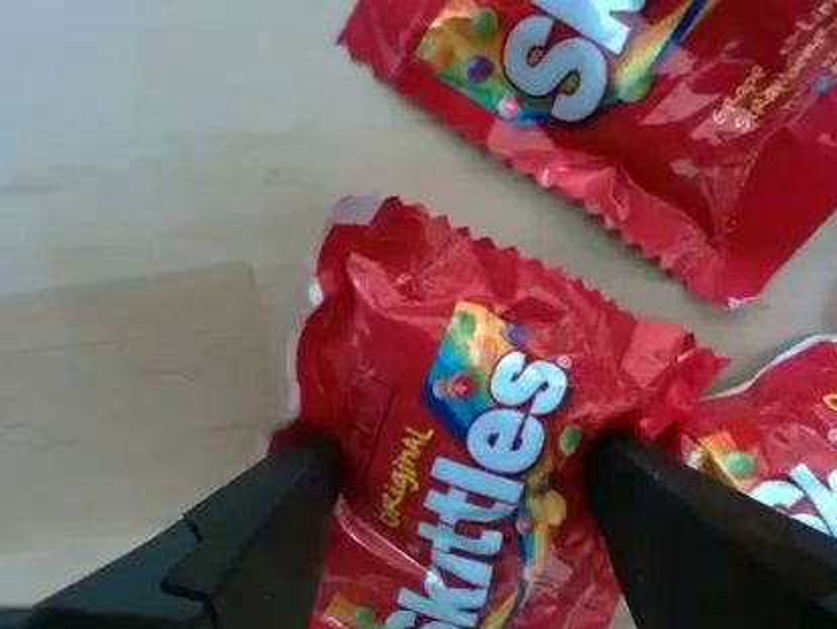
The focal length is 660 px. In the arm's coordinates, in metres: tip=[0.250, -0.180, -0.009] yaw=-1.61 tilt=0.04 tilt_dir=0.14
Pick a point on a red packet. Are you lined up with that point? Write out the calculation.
Red packet: pixel (451, 496)
Spot straight below the gripper: (481, 472)
Error right in the picture ≈ -0.005 m
Error up in the picture ≈ 0.002 m
Picture right, in the arm's axes = (cos(yaw), sin(yaw)) = (cos(-1.61), sin(-1.61)) = (-0.039, -0.999)
Picture up, in the arm's axes = (-sin(yaw), cos(yaw)) = (0.999, -0.039)
Move = error right × picture right + error up × picture up = -0.005 × (-0.039, -0.999) + 0.002 × (0.999, -0.039) = (0.002, 0.005) m
Goal = tip + move = (0.250, -0.180) + (0.002, 0.005) = (0.252, -0.175) m
Length of the move = √(0.002² + 0.005²) = 0.005 m
Lined up (within 0.02 m)? 0.005 < 0.02, so yes
